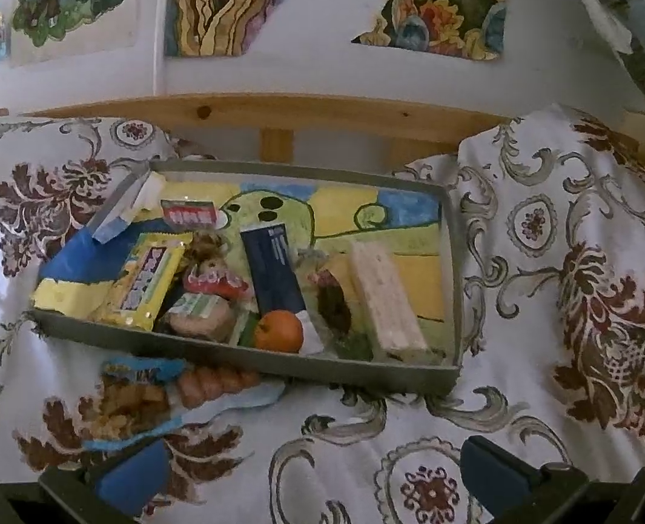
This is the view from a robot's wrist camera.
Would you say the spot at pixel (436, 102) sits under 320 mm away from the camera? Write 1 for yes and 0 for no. 0
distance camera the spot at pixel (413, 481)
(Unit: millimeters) Approx. 229 mm
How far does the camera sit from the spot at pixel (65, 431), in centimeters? Approx. 25.4 cm
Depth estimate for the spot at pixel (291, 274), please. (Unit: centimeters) Approx. 38.5 cm
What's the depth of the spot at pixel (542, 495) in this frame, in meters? Approx. 0.066 m
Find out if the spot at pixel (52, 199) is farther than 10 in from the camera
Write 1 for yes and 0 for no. 1
